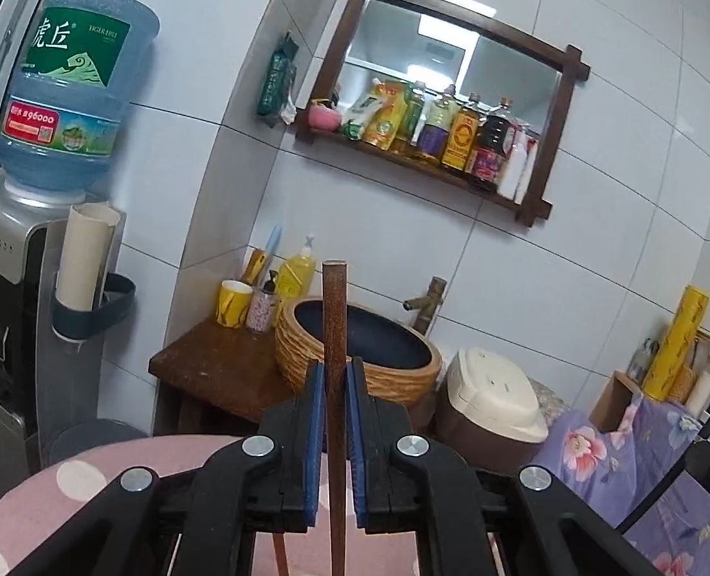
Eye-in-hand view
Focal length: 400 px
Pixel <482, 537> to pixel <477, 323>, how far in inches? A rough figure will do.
45
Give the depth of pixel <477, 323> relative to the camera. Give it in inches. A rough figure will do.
45
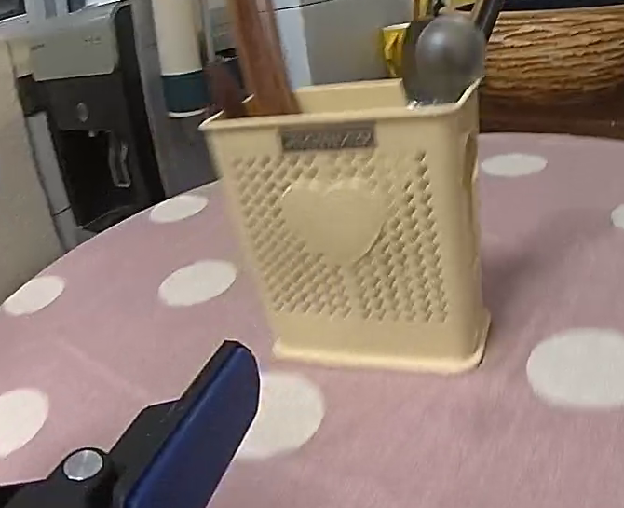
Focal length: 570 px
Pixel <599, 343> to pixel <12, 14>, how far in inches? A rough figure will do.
48
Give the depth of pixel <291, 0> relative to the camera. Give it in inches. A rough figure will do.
37
